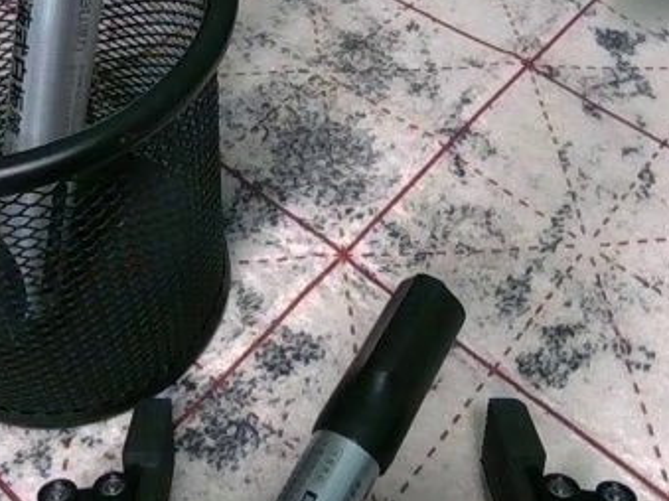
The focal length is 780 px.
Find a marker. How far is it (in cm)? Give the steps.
Position in the image: (366, 419)
Edge pixels: (316, 425), (390, 463)
Size in pixels = sqrt((390 - 316)^2 + (463 - 425)^2) = 83 px
Actual size ≈ 1.8 cm
Distance = focal length * actual size / size in pixels = 780 * 1.8 / 83 = 16.9 cm
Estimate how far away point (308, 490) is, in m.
0.161
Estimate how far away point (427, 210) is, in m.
0.225
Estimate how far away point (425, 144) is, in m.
0.240
